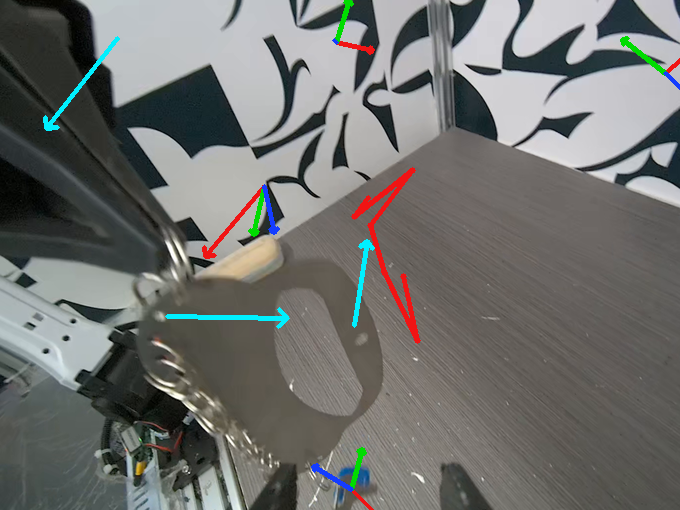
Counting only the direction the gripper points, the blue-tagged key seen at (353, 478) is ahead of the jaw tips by 7.1 inches.
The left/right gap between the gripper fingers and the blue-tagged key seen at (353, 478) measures 0.6 inches left.
